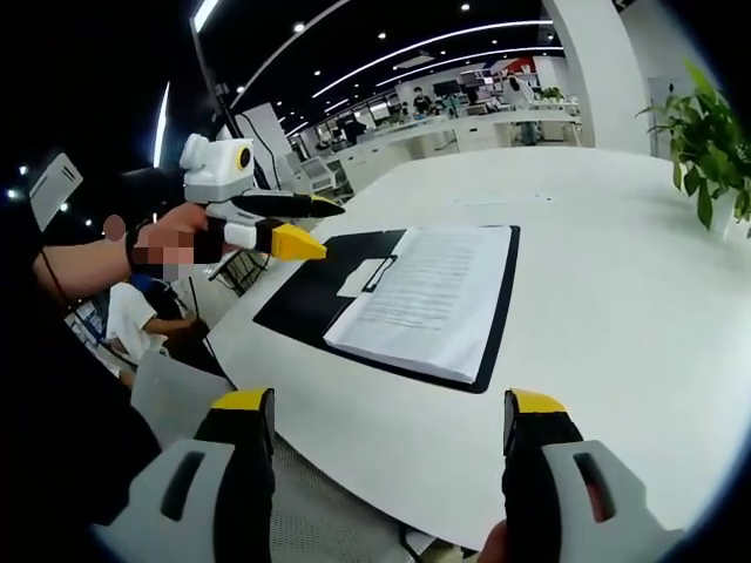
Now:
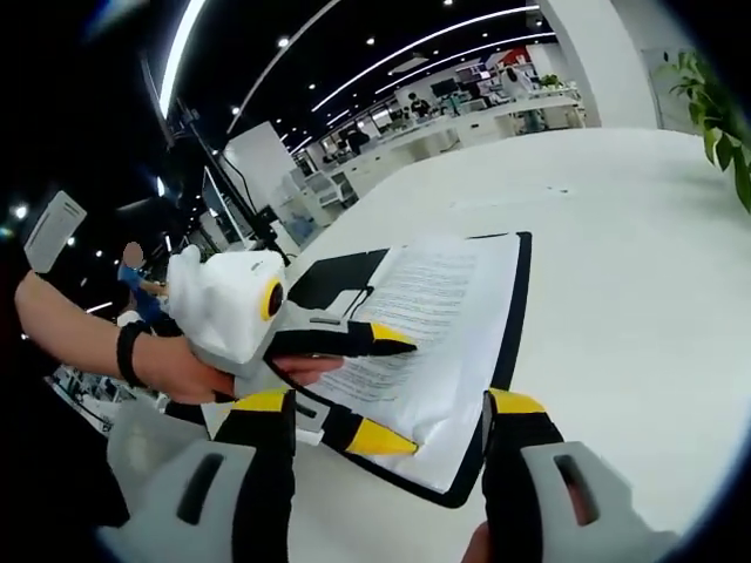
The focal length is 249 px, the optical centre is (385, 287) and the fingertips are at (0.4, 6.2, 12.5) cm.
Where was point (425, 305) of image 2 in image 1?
[434, 279]
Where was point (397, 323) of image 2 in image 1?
[411, 291]
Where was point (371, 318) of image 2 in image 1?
[393, 284]
